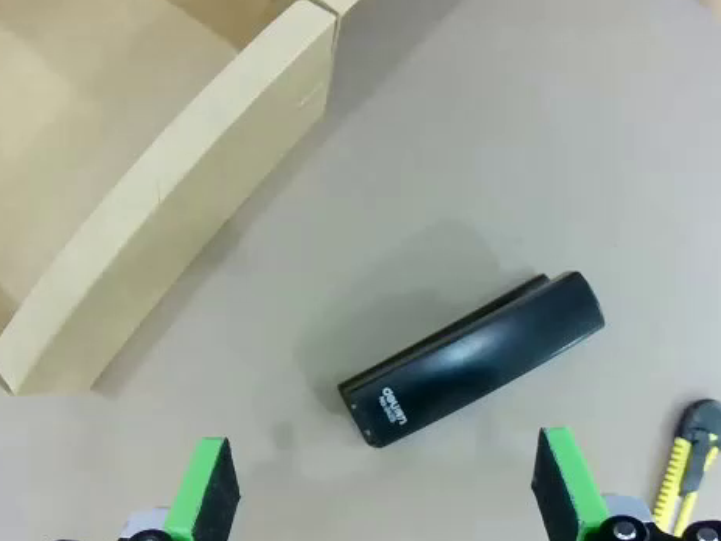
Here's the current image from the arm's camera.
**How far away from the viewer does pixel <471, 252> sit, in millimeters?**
276 mm

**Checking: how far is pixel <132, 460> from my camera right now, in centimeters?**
24.0 cm

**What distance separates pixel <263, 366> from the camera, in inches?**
10.0 in

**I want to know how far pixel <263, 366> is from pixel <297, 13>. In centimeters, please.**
15.4 cm

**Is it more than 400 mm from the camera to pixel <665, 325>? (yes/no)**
no

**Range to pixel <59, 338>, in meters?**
0.172 m

